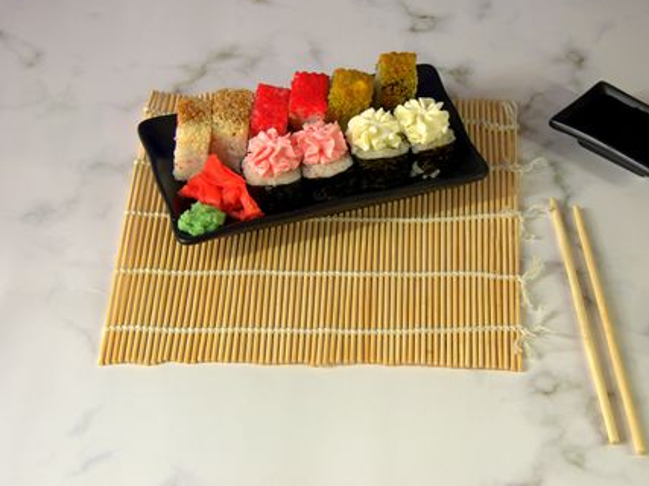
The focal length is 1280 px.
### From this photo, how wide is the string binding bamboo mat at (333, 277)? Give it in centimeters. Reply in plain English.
The breadth of the string binding bamboo mat at (333, 277) is about 24.9cm.

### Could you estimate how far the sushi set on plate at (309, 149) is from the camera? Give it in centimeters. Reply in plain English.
From where the picture was taken, the sushi set on plate at (309, 149) is about 77.3cm away.

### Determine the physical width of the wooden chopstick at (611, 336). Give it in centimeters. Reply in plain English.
The wooden chopstick at (611, 336) measures 0.5cm across.

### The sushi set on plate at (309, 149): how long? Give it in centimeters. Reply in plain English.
End to end, the sushi set on plate at (309, 149) spans about 19.1cm.

